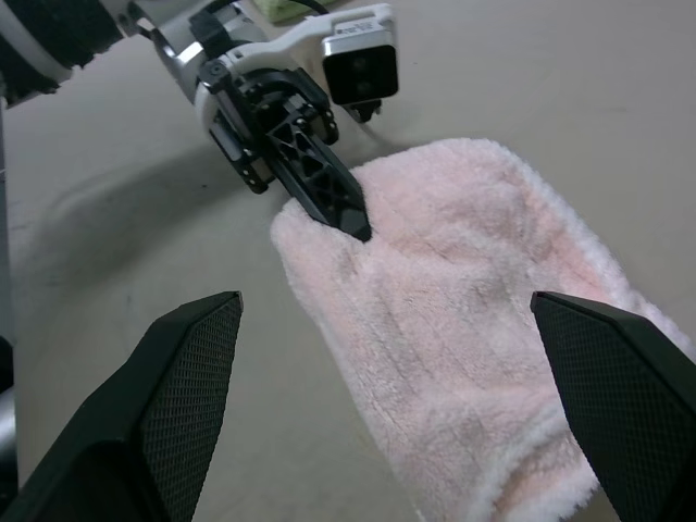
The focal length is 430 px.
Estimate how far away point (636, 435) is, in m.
0.066
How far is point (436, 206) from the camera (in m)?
0.207
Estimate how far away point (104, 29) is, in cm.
24.7
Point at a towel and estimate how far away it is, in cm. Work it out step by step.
Location: (457, 326)
Edges: (356, 403), (608, 251)
Apparent size = sqrt((608 - 356)^2 + (403 - 251)^2) = 294 px
True size: about 13.4 cm
Depth = focal length * true size / apparent size = 430 * 13.4 / 294 = 19.6 cm
